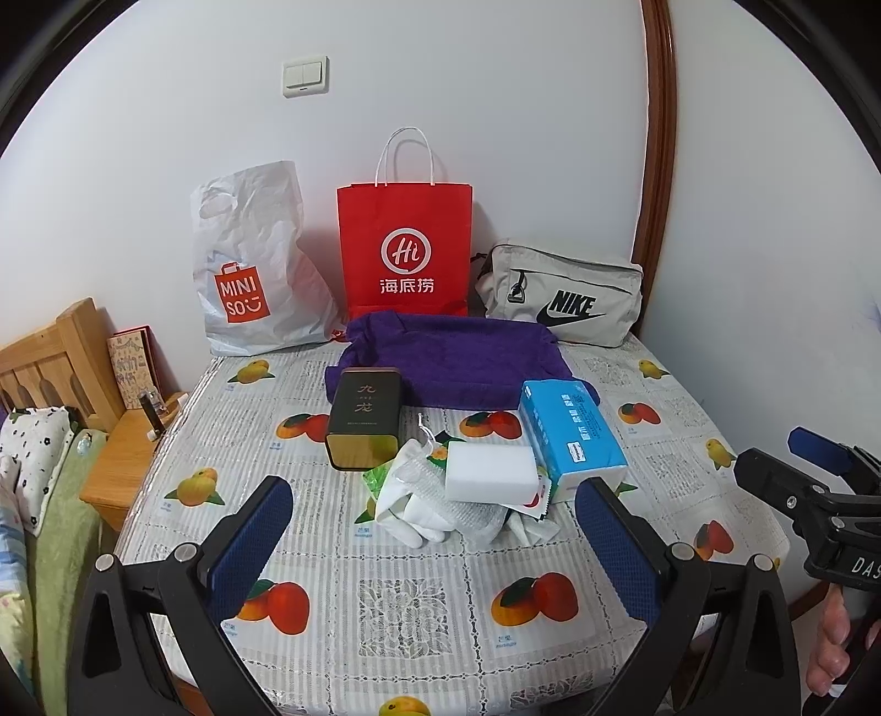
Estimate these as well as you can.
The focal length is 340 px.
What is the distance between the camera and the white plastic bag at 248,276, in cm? The white plastic bag at 248,276 appears at a camera distance of 44.4 cm.
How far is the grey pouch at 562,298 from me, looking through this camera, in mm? The distance between the lens and the grey pouch at 562,298 is 594 mm.
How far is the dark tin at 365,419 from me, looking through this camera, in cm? From where the picture was taken, the dark tin at 365,419 is about 35.7 cm away.
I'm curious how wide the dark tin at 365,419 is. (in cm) The span of the dark tin at 365,419 from edge to edge is 7.9 cm.
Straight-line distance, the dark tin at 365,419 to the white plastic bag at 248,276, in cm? The white plastic bag at 248,276 lies at a distance from the dark tin at 365,419 of about 30.5 cm.
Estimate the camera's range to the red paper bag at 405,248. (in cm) The red paper bag at 405,248 is at a depth of 54.7 cm.
